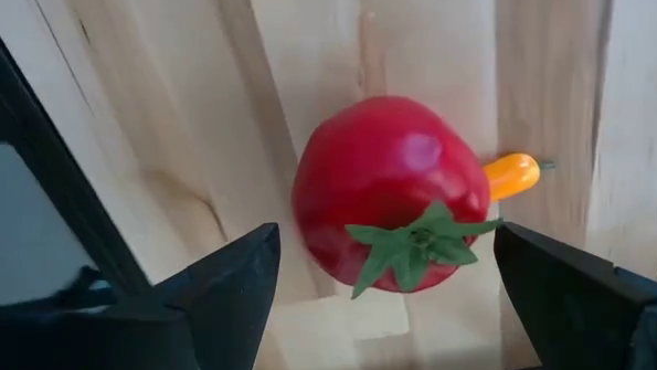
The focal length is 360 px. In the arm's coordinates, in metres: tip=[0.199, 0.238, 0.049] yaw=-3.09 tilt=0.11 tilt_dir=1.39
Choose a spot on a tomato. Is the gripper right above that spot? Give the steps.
Tomato: at (389, 170)
Where the gripper would land: (394, 238)
Error right in the image ≈ -0.003 m
Error up in the image ≈ 0.022 m
Image right, in the arm's axes = (cos(yaw), sin(yaw)) = (cos(-3.09), sin(-3.09)) = (-0.999, -0.052)
Image up, in the arm's axes = (-sin(yaw), cos(yaw)) = (0.052, -0.999)
Move = error right × image right + error up × image up = -0.003 × (-0.999, -0.052) + 0.022 × (0.052, -0.999) = (0.004, -0.022) m
Target = tip + move = (0.199, 0.238) + (0.004, -0.022) = (0.203, 0.216) m
Distance to move = √(0.004² + (-0.022)²) = 0.022 m
Lined up (within 0.02 m)? 0.022 ≥ 0.02, so no
